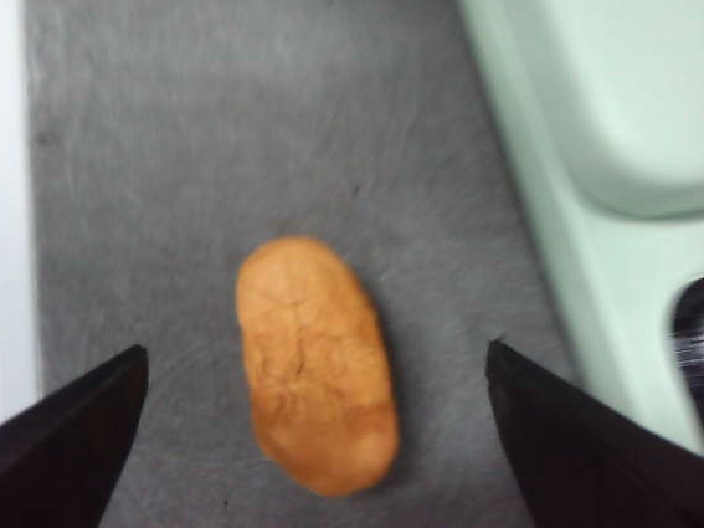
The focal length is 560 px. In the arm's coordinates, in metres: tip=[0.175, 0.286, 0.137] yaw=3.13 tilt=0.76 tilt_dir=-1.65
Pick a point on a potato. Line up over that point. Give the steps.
Potato: pixel (314, 393)
Where the gripper would land: (303, 394)
Gap right in the picture ≈ 0.003 m
Gap up in the picture ≈ 0.001 m
Picture right, in the arm's axes = (cos(yaw), sin(yaw)) = (cos(3.13), sin(3.13)) = (-1.000, 0.012)
Picture up, in the arm's axes = (-sin(yaw), cos(yaw)) = (-0.012, -1.000)
Move = gap right × picture right + gap up × picture up = 0.003 × (-1.000, 0.012) + 0.001 × (-0.012, -1.000) = (-0.003, -0.001) m
New position = tip + move = (0.175, 0.286) + (-0.003, -0.001) = (0.172, 0.285) m
Distance to move = √((-0.003)² + (-0.001)²) = 0.003 m
Lined up before moving (within 0.02 m)? 0.003 < 0.02, so yes
